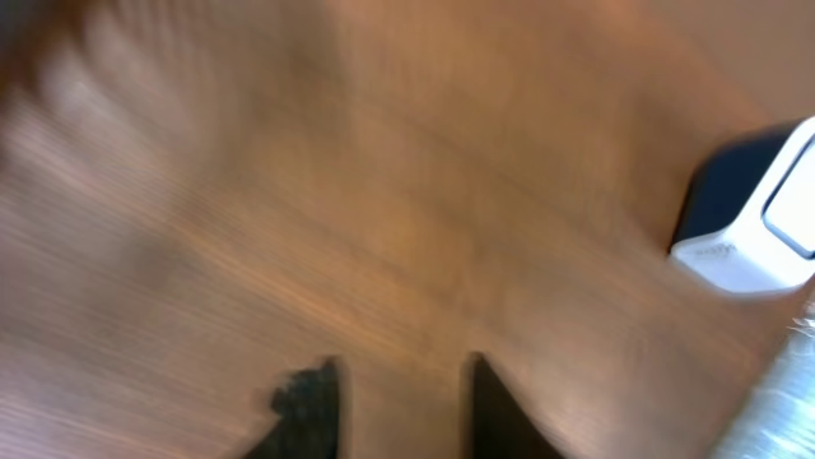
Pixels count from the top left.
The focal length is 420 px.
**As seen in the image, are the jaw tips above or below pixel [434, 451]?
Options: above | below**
above

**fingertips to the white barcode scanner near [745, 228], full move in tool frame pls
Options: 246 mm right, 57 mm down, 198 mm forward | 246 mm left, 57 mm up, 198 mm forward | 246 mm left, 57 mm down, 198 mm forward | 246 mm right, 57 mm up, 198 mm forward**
246 mm right, 57 mm down, 198 mm forward

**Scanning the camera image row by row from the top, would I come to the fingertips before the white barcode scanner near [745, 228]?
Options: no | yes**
no

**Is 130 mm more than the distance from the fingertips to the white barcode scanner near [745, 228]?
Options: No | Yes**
No

